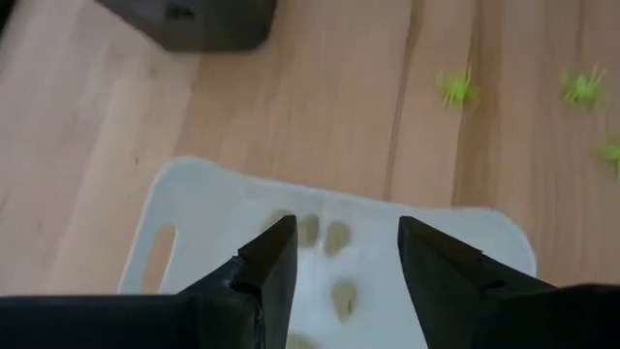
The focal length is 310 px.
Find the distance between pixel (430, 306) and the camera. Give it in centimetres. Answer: 7.7
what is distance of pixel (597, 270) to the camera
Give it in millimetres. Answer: 177
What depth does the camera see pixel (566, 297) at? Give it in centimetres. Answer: 4.0
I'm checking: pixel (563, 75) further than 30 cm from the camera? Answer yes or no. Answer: no
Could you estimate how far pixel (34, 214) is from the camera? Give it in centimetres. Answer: 30.7
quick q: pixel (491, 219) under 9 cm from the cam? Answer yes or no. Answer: no
